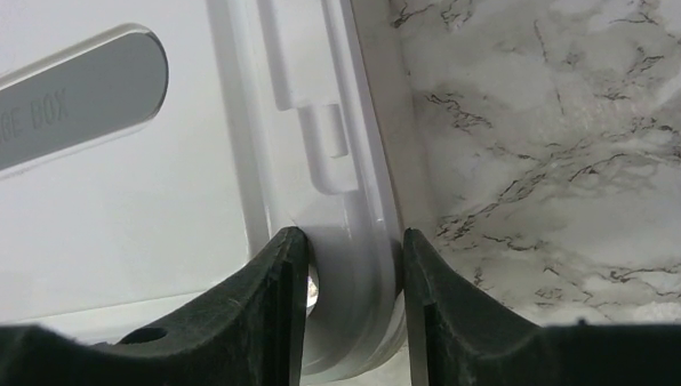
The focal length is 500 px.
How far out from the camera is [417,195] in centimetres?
28.5

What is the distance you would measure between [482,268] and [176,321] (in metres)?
0.228

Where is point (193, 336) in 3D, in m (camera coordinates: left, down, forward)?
(0.021, 0.020, 0.073)

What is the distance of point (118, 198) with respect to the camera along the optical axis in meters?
0.176

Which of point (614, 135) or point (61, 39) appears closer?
point (61, 39)

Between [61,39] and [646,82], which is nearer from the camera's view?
[61,39]

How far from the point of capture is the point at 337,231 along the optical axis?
139mm

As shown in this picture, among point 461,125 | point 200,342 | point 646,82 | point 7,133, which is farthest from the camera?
point 461,125

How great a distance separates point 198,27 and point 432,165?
169mm

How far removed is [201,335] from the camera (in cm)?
7.3

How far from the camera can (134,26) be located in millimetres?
169

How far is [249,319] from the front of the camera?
0.274 feet

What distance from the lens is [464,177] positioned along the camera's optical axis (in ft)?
0.924

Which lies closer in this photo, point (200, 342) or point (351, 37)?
point (200, 342)

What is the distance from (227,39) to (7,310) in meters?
0.146

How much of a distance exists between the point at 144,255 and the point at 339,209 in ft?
0.250

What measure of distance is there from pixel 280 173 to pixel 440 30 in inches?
6.98

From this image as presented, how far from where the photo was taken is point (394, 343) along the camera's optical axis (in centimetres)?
15.3

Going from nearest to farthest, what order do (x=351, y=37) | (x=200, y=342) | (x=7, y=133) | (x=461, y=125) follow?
(x=200, y=342) < (x=351, y=37) < (x=7, y=133) < (x=461, y=125)

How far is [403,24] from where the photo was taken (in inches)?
11.44

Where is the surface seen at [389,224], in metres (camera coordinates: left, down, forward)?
(-0.014, 0.009, 0.137)

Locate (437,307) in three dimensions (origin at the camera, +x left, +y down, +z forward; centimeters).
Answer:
(-1.7, 2.0, 8.5)
